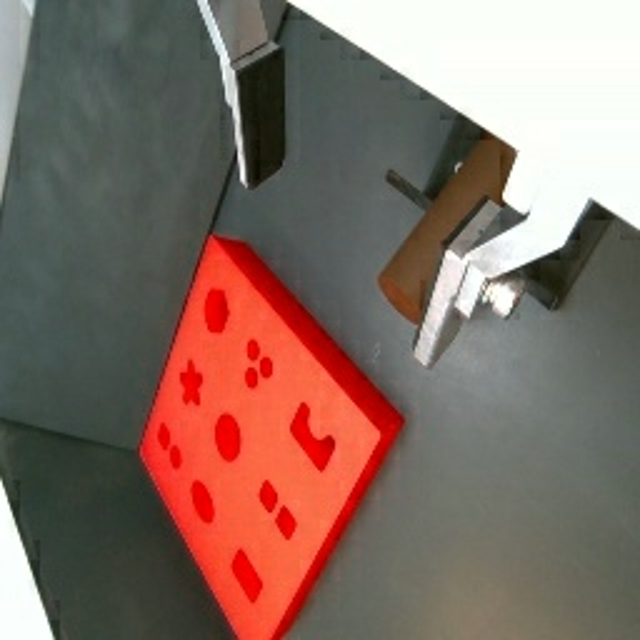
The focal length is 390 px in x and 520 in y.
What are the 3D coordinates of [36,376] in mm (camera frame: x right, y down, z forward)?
(-351, 51, 493)

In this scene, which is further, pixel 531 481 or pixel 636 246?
pixel 531 481

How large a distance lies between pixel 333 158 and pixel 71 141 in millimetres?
277

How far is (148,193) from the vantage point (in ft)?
1.43

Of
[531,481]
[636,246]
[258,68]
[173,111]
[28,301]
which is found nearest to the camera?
[258,68]

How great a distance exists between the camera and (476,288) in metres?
0.10

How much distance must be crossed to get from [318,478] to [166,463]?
0.21 metres

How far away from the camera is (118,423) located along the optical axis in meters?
0.54

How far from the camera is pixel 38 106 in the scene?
15.42 inches

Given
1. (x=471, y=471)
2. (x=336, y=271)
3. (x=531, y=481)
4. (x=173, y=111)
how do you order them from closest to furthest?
(x=531, y=481) < (x=471, y=471) < (x=336, y=271) < (x=173, y=111)

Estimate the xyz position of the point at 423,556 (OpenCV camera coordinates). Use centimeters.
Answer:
(9.4, 14.9, 33.0)

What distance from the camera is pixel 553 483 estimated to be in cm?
27.7

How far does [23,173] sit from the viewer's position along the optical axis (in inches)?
16.17

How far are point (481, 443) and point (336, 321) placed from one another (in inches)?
5.85

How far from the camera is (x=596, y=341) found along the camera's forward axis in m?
0.26

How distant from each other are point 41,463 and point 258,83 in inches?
20.42

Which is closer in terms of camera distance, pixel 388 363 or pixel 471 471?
pixel 471 471

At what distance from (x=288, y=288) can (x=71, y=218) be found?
0.834ft

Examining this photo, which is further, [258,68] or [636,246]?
[636,246]

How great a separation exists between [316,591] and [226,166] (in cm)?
35.3

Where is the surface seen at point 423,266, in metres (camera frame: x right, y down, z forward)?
(0.063, -0.024, 0.223)

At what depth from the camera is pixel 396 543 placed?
1.128 feet

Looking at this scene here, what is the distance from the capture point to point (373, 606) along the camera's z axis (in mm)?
357
